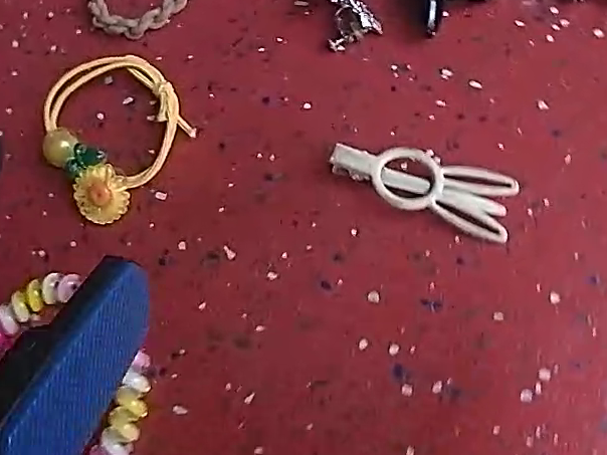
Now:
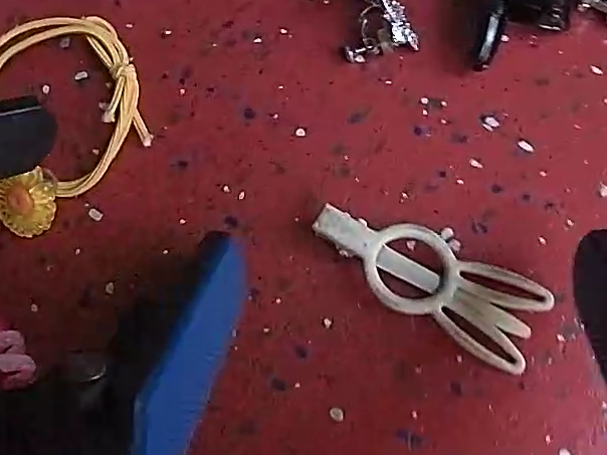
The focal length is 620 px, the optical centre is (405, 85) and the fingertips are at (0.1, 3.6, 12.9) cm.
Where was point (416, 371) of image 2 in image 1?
[426, 253]
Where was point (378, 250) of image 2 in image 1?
[380, 169]
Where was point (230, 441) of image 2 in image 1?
[297, 336]
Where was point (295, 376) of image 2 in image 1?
[337, 276]
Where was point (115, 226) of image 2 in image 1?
[178, 200]
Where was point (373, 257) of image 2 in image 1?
[378, 174]
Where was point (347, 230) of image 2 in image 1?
[355, 159]
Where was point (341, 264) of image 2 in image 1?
[356, 188]
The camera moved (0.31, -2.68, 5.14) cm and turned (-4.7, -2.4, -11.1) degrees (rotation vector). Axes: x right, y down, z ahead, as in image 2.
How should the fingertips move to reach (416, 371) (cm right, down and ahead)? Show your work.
In image 1: (426, 253)
Lens distortion: too large to triangulate
Estimated depth: about 12.3 cm
Right of the camera: about 0.2 cm
Down from the camera: about 6.1 cm
Offset = (right, down, depth) - fingertips = (0.2, 6.1, 12.3) - (0.1, 3.6, 12.9) = (0.1, 2.5, -0.6) cm
Would closing now pinch that exact spot? no
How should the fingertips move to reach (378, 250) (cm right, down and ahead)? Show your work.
In image 1: (380, 169)
Lens distortion: small
With the camera's turn undone = (380, 169) rotated by (4.7, 2.4, 11.1) degrees = (395, 114)
Parallax in y = 114 - 250 = -136 px
Pixels from centre = 114 - 85 = 29 px
Depth = (focal length * move down - pixels from centre * move ahead) / parallax = (620 * (-2.68) - 29 * 5.14) / (-136) = (-1661.6 - 149.06) / (-136) = -1810.66 / (-136) = 13.3 cm
Right of the camera = (x - centre x) * depth / focal length = (378 - 405) * 13.3 / 620 = -0.6 cm
Down from the camera = (y - centre y) * depth / focal length = (250 - 85) * 13.3 / 620 = 3.5 cm
Offset = (right, down, depth) - fingertips = (-0.6, 3.5, 13.3) - (0.1, 3.6, 12.9) = (-0.7, -0.1, 0.4) cm
Would closing now pinch that exact spot? yes
